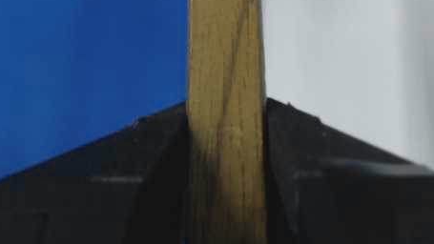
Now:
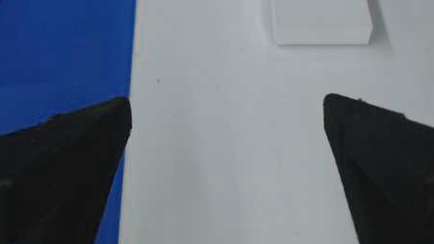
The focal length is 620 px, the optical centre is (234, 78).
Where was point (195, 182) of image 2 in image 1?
out of view
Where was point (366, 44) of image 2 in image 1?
out of view
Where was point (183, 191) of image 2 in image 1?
out of view
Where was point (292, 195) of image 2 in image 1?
out of view
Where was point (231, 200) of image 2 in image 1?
out of view
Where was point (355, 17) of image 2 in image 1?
out of view
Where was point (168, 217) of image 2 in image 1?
out of view
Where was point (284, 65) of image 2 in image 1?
out of view
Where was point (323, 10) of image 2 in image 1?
out of view
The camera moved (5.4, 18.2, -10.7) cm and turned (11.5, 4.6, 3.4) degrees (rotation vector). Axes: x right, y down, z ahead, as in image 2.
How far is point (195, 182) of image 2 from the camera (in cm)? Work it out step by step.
In image 1: out of view, so can't triangulate
Depth by eye: about 31.1 cm
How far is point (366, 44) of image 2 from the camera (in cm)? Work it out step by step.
In image 1: out of view, so can't triangulate
Depth by eye: about 36.4 cm
